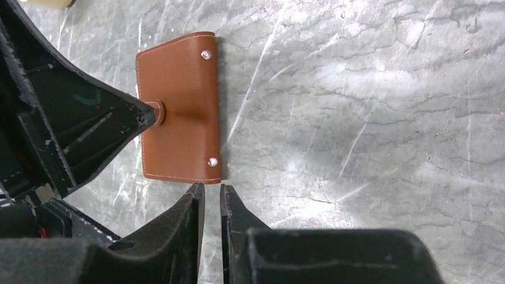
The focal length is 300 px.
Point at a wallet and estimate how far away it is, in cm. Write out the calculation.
Pixel: (176, 65)
Edges: (175, 38), (181, 182)
Size in pixels = sqrt((181 - 175)^2 + (182 - 38)^2) = 144 px
Actual size ≈ 10.5 cm
Distance = focal length * actual size / size in pixels = 300 * 10.5 / 144 = 21.9 cm
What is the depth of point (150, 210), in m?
0.28
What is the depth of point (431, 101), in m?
0.14
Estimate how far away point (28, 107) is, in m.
0.13
